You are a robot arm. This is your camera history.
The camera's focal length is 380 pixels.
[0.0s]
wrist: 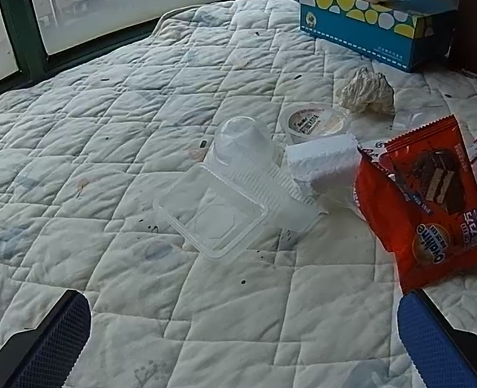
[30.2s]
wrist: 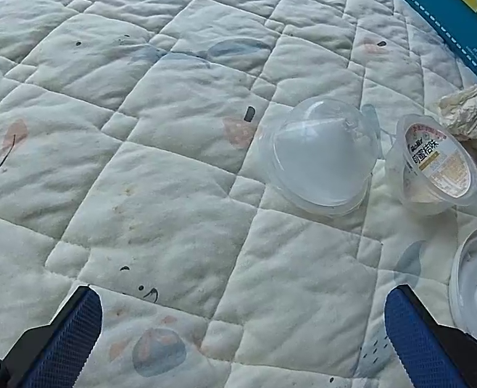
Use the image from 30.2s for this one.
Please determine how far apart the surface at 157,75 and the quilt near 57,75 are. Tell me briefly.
Straight line: 6.2 centimetres.
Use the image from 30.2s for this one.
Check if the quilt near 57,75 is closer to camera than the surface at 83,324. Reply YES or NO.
NO
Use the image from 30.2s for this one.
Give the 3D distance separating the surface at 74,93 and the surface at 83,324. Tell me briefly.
Best guess: 14.6 centimetres.
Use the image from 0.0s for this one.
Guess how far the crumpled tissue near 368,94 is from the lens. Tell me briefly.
The camera is 39.0 centimetres from the crumpled tissue near 368,94.
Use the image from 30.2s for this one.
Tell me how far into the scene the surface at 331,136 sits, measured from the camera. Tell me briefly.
23.9 centimetres or so.
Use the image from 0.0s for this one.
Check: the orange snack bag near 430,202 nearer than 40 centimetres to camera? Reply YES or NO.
YES
